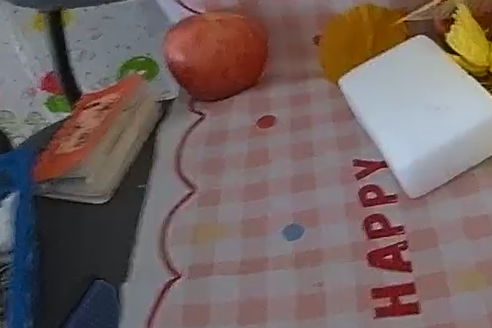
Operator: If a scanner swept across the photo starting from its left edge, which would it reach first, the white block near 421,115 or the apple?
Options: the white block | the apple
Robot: the apple
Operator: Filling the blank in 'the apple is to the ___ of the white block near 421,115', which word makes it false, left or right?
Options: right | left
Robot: right
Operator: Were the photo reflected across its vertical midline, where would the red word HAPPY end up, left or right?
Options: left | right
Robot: left
